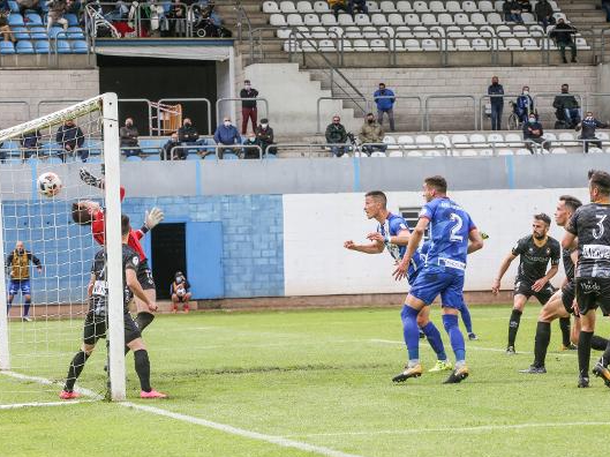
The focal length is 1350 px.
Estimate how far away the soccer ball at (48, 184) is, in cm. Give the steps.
Endpoints: (49, 171), (49, 197)
Actual span ≈ 29.9 cm
Span in pixels = 197 - 171 = 26 px
Distance = focal length × actual span / span in pixels = 1350 × 29.9 / 26 = 1552.5 cm
